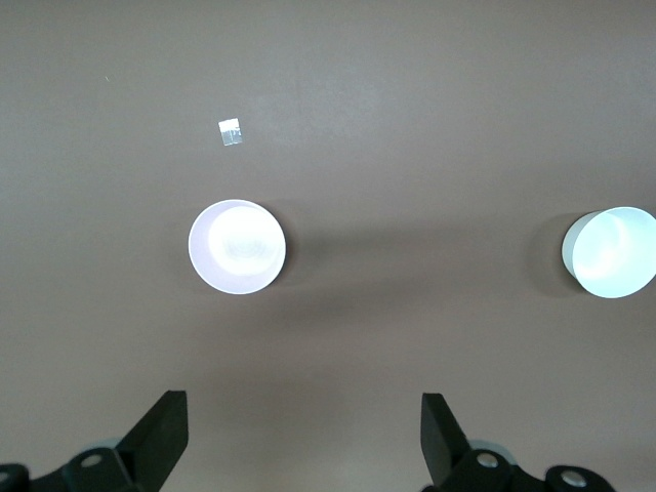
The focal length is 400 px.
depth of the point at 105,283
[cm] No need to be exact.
Depth: 54 centimeters.
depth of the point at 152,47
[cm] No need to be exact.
Depth: 47 centimeters.
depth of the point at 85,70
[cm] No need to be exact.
Depth: 48 centimeters.
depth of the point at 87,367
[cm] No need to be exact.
Depth: 57 centimeters.
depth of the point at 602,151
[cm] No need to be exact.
Depth: 51 centimeters.
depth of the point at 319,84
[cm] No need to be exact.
Depth: 48 centimeters.
